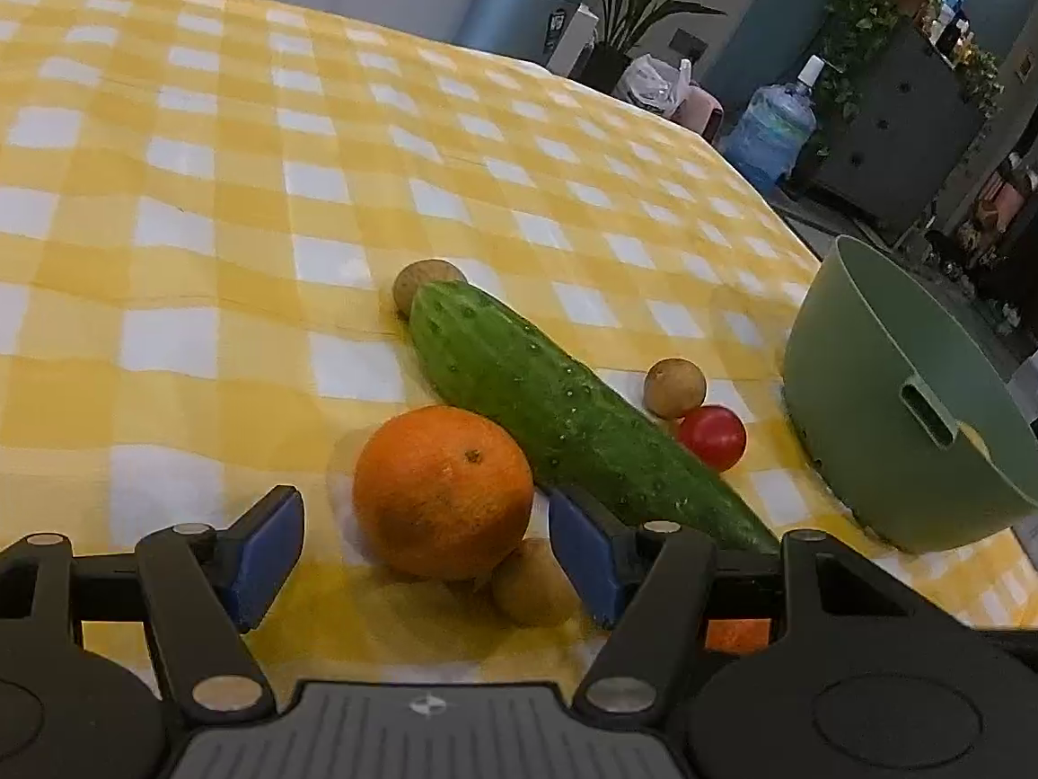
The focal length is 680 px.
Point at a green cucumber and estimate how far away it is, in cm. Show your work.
Pixel: (491, 366)
Edges: (542, 486), (618, 394)
Apparent span = sqrt((618 - 542)**2 + (486 - 394)**2) = 119 px
Actual span ~ 3.7 cm
Depth = focal length * actual span / apparent span = 680 * 3.7 / 119 = 21.1 cm
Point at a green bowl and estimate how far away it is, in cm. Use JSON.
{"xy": [884, 377], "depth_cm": 23.8}
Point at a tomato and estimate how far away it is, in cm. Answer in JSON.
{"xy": [710, 430], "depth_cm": 24.6}
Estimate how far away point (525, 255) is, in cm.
31.9
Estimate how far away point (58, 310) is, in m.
0.18
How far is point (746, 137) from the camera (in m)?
2.18
